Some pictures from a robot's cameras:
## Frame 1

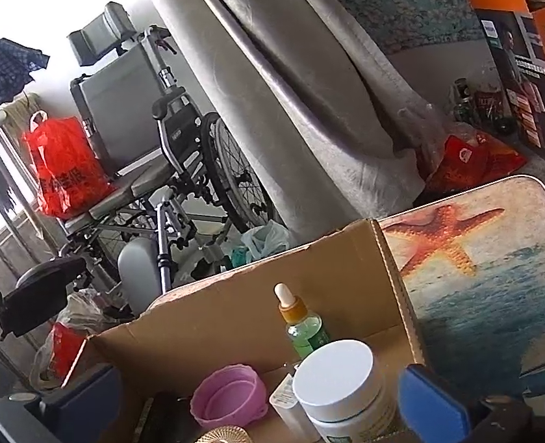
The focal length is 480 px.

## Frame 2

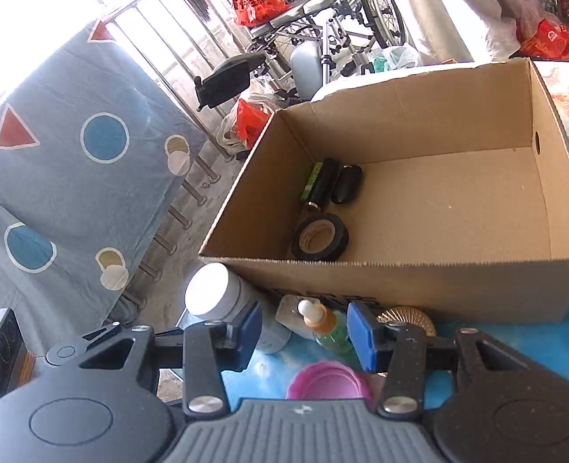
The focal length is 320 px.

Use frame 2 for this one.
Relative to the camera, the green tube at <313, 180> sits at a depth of 0.5 meters.
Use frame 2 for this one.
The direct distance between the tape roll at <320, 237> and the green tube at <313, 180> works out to 0.1 meters.
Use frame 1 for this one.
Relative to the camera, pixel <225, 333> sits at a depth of 0.5 meters.
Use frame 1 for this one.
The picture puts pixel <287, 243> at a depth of 1.5 meters.
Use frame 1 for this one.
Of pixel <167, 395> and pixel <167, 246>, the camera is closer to pixel <167, 395>.
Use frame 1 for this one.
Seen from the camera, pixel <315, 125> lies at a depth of 1.3 meters.
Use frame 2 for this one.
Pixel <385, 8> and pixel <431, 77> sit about 1.3 meters from each other.
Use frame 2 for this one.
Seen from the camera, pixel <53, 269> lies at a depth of 1.1 meters.
